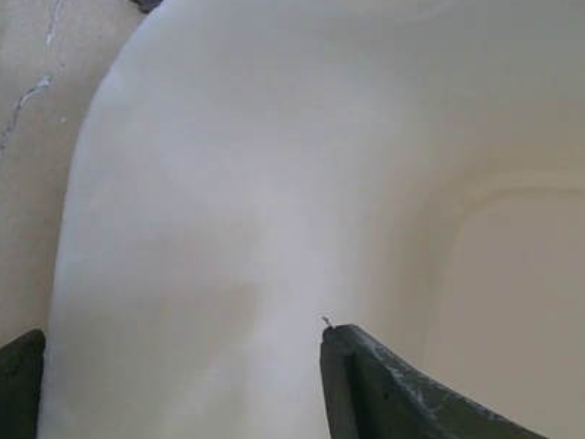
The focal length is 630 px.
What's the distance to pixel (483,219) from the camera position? Pixel (483,219) sits about 23.5 cm away.
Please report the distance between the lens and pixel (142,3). Roughly 21.2 cm from the viewpoint.
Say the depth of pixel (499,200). Estimated at 23.3 cm.
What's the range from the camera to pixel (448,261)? About 23.8 cm from the camera.
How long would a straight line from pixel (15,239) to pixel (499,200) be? Looks like 16.7 cm.
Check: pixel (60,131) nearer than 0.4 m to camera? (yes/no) Yes
